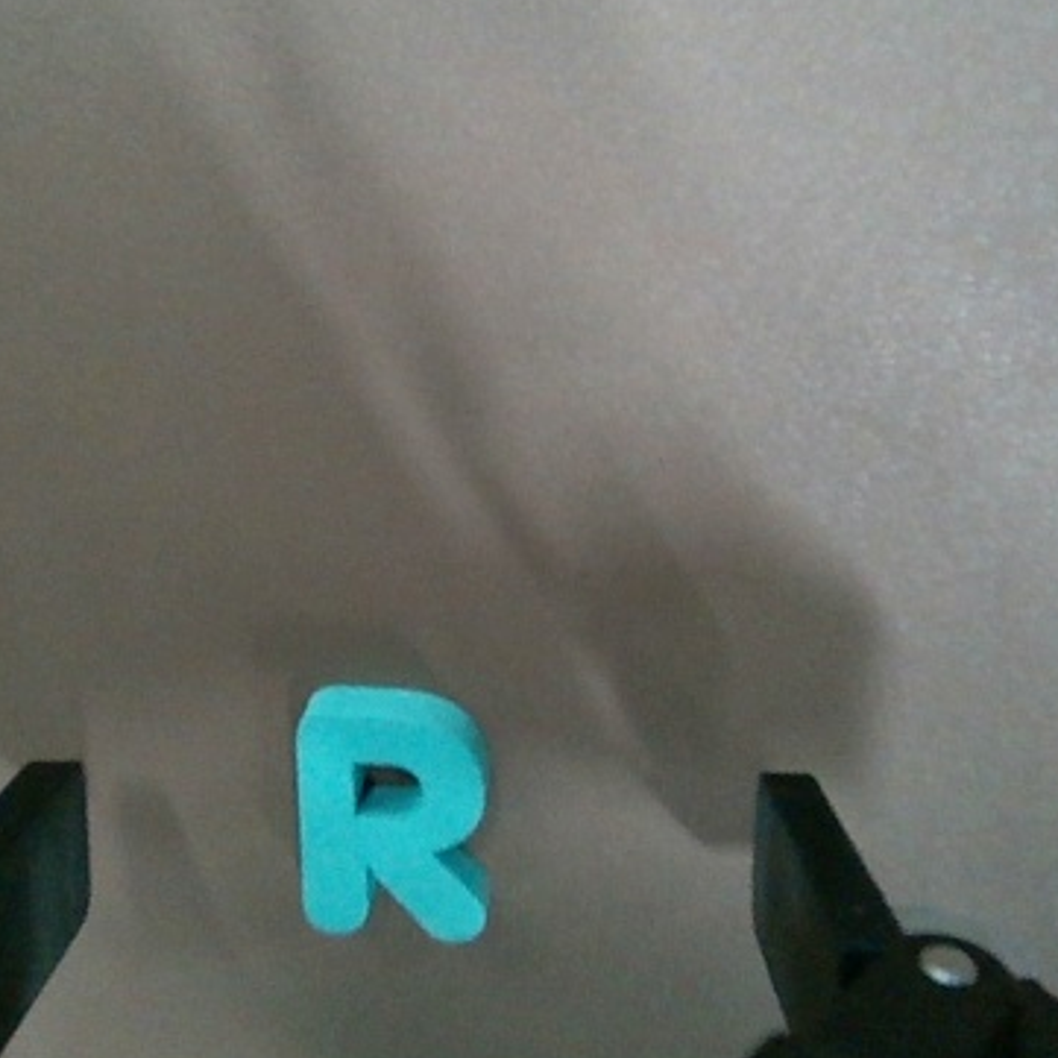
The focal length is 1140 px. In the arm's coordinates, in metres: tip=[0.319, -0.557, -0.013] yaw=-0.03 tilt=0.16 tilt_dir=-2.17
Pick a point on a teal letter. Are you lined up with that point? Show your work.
Teal letter: pixel (373, 833)
Spot straight below the gripper: (424, 828)
Error right in the image: about -0.003 m
Error up in the image: about 0.010 m
Image right, in the arm's axes = (cos(yaw), sin(yaw)) = (cos(-0.03), sin(-0.03)) = (1.000, -0.030)
Image up, in the arm's axes = (-sin(yaw), cos(yaw)) = (0.030, 1.000)
Move = error right * image right + error up * image up = -0.003 * (1.000, -0.030) + 0.010 * (0.030, 1.000) = (-0.003, 0.010) m
New position = tip + move = (0.319, -0.557) + (-0.003, 0.010) = (0.316, -0.547) m
Length of the move = sqrt((-0.003)^2 + 0.010^2) = 0.010 m
Lined up (within 0.02 m)? 0.010 < 0.02, so yes
